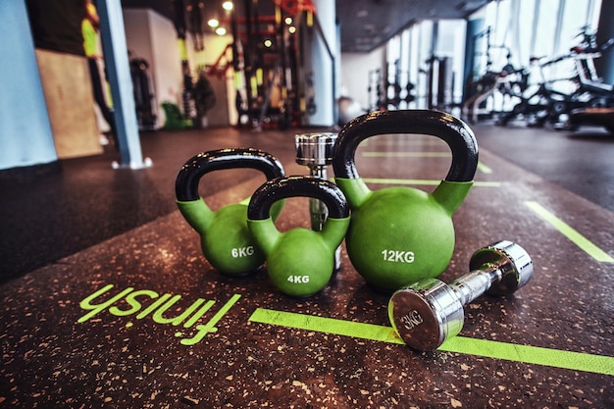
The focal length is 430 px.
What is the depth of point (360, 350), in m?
0.543
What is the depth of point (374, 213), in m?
0.627
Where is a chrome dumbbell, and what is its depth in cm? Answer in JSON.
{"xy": [447, 301], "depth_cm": 49.7}
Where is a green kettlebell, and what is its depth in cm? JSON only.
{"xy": [403, 214], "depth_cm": 60.8}
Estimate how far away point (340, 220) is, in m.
0.625
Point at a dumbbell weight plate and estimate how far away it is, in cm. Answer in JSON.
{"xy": [426, 314], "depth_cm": 49.8}
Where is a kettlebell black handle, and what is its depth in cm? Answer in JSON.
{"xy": [408, 126], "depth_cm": 58.5}
